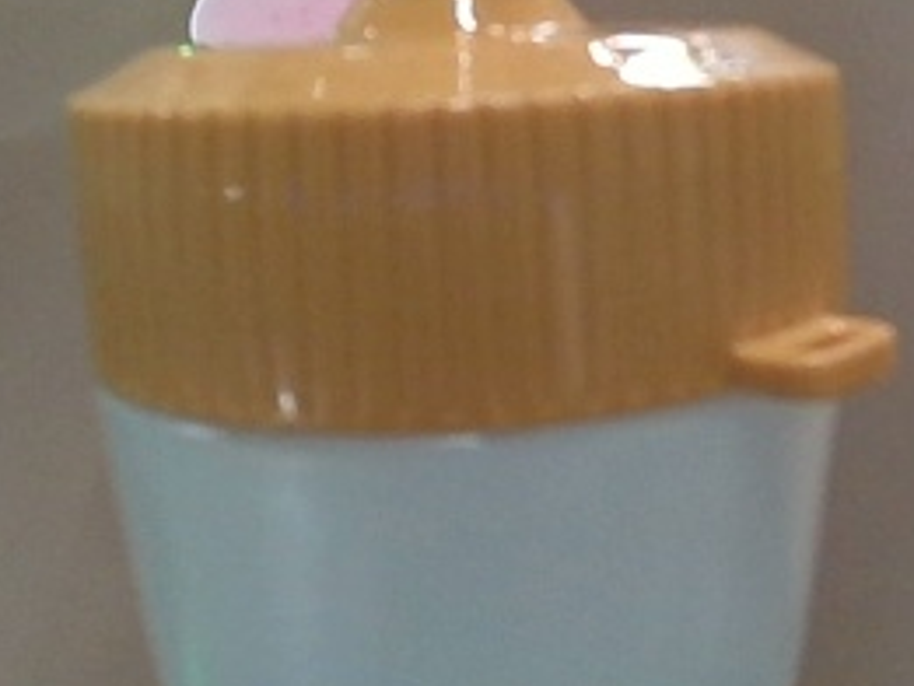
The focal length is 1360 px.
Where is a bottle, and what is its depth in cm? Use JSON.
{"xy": [478, 348], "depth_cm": 7.5}
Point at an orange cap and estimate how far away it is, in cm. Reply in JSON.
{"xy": [478, 215], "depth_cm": 7.3}
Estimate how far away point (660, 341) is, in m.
0.08
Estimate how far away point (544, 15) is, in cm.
8.6
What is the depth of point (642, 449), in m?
0.08
